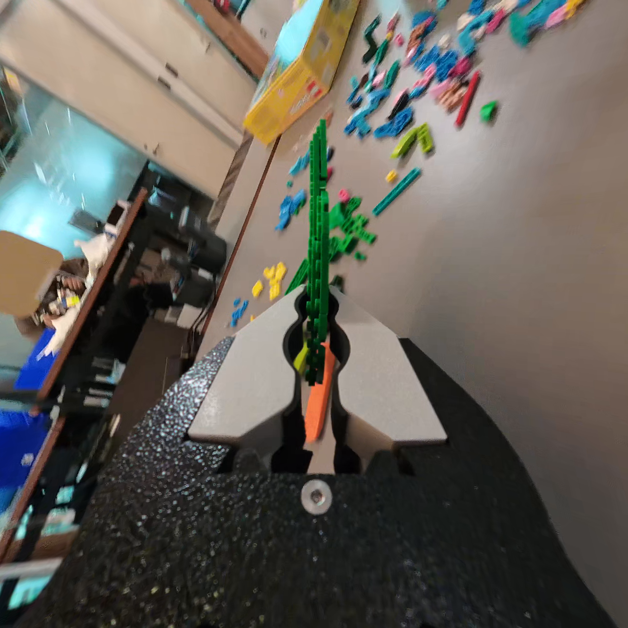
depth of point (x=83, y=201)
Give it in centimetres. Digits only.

299.7

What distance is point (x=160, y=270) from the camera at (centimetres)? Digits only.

357.6

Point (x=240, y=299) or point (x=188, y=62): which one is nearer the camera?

point (x=240, y=299)

